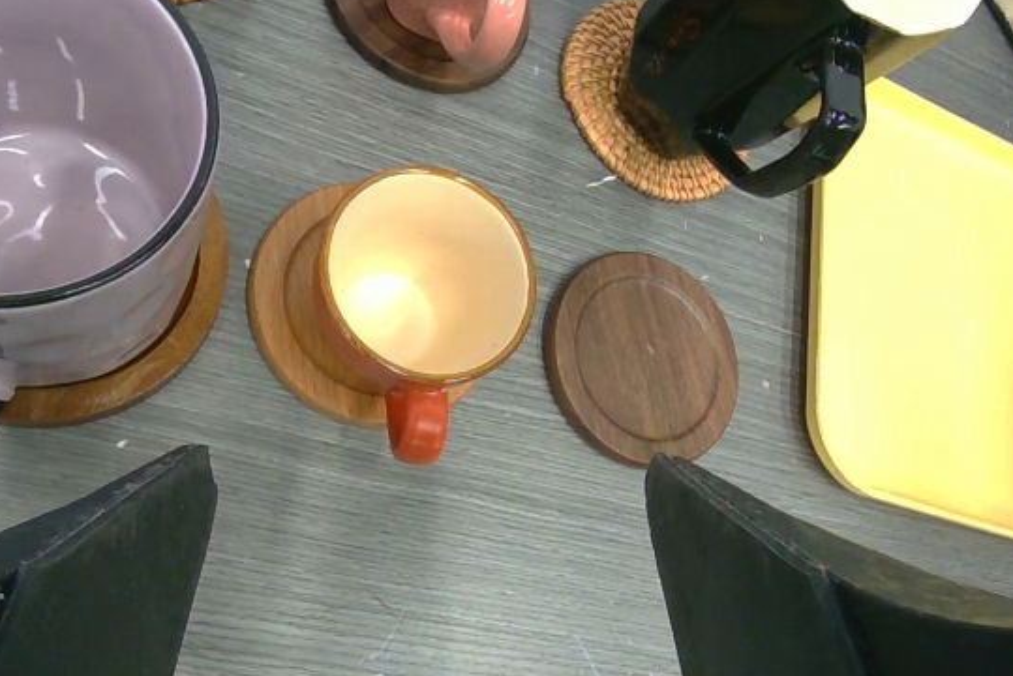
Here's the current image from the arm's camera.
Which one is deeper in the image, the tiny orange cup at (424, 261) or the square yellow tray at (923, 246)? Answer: square yellow tray
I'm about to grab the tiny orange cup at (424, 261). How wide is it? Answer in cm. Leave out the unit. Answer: 6.4
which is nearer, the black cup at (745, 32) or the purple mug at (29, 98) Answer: purple mug
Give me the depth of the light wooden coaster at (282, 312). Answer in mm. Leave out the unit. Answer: 245
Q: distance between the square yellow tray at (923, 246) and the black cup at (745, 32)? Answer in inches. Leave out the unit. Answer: 8.1
